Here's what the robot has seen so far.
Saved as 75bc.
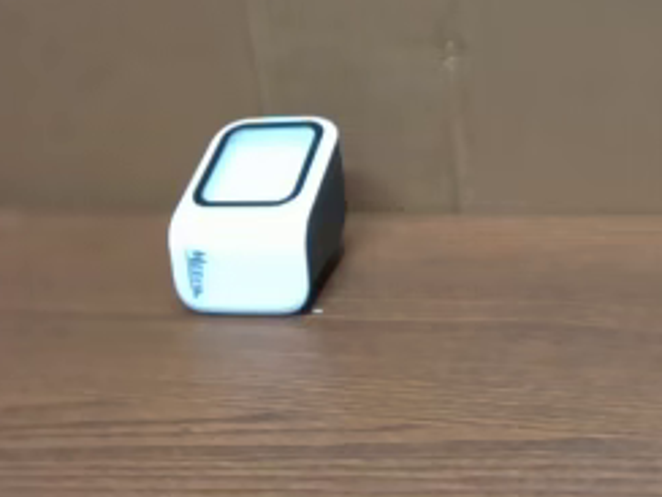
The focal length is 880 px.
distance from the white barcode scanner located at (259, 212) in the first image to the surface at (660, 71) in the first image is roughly 27 cm
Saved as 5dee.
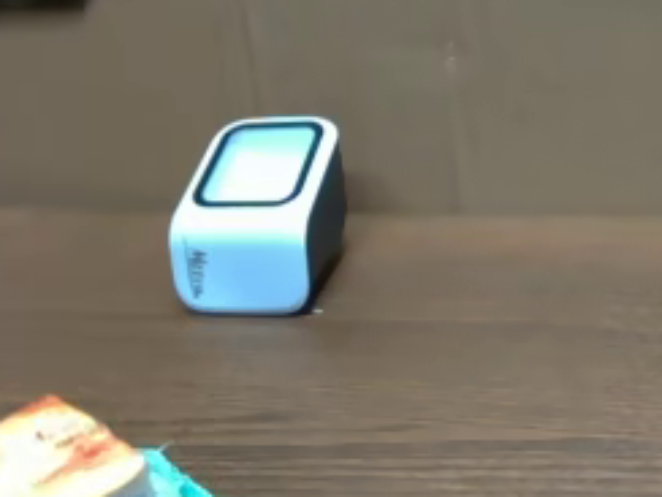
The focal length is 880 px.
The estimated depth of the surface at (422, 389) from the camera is 45 cm.
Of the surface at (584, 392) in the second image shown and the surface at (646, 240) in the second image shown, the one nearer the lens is the surface at (584, 392) in the second image shown.
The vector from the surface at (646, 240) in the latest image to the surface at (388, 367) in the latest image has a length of 21 cm.
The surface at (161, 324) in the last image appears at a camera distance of 56 cm.
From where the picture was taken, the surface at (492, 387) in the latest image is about 44 cm away.
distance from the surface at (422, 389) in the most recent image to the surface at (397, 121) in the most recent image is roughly 25 cm
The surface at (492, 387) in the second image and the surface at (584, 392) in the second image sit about 5 cm from each other.
